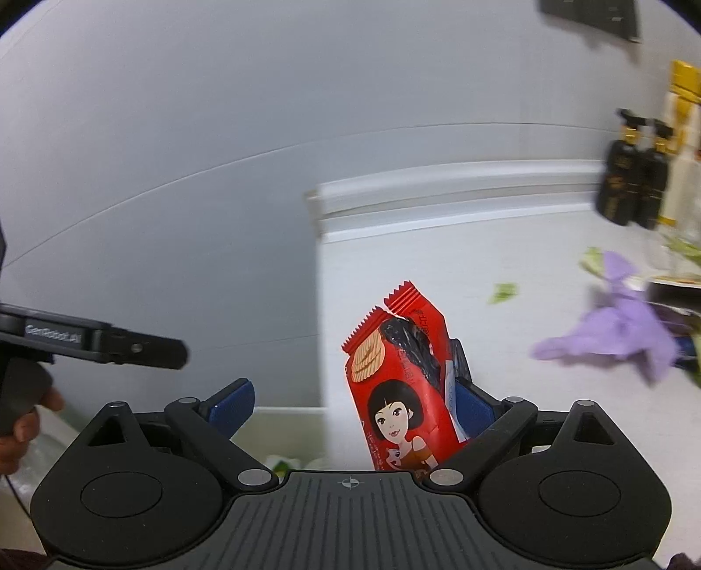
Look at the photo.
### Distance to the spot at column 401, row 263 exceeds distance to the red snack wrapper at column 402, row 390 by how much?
20.3 centimetres

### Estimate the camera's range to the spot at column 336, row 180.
32.1 centimetres

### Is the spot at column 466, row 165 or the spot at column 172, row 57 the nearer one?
the spot at column 172, row 57

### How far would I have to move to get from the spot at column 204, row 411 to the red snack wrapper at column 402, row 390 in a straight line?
6.4 centimetres

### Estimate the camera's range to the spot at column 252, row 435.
53.5 centimetres

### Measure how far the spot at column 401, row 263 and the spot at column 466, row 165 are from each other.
13.8 centimetres

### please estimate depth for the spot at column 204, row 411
8.8 centimetres

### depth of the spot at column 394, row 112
27.6 centimetres

